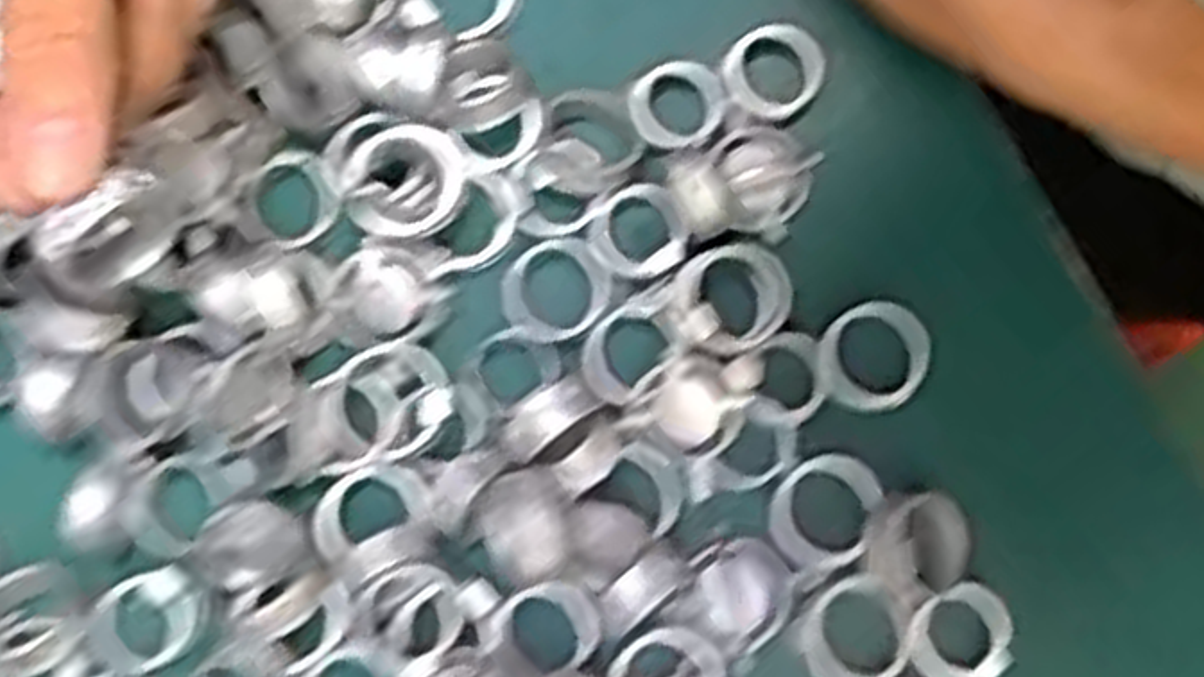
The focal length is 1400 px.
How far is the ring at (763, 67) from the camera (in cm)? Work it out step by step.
Opposite edges: (721, 74), (827, 74)
Physical size ≈ 2.8 cm
Size in the image = 827 - 721 = 106 px
Depth = focal length × physical size / size in the image = 1400 × 2.8 / 106 = 37.0 cm
